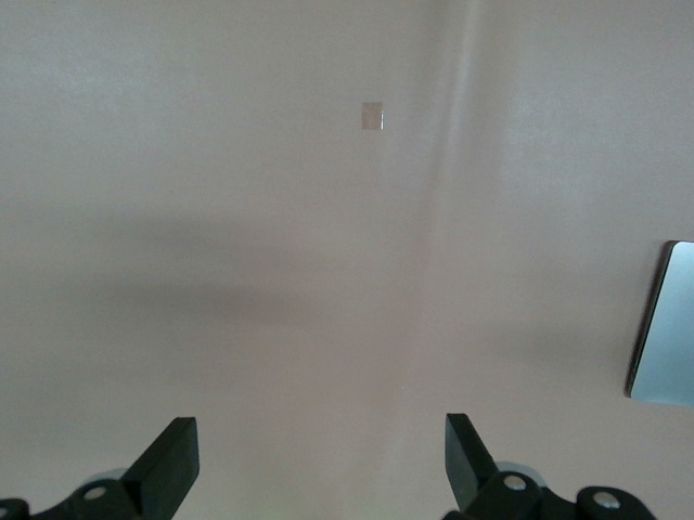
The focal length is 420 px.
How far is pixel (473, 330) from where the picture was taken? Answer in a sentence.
Judging by eye, pixel (473, 330) is 0.525 meters from the camera.
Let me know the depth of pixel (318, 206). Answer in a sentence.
Along the camera's viewing axis, pixel (318, 206) is 0.492 meters out.
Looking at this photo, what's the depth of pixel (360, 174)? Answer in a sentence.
In camera coordinates, pixel (360, 174) has a depth of 0.483 meters.
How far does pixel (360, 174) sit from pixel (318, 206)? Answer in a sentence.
Pixel (318, 206) and pixel (360, 174) are 0.061 meters apart.
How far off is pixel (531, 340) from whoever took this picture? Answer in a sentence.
Pixel (531, 340) has a depth from the camera of 0.527 meters.
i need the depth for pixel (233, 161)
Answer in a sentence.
Along the camera's viewing axis, pixel (233, 161) is 0.482 meters out.
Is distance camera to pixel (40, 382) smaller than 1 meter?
Yes.
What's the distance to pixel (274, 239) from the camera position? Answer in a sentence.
Pixel (274, 239) is at a depth of 0.502 meters.
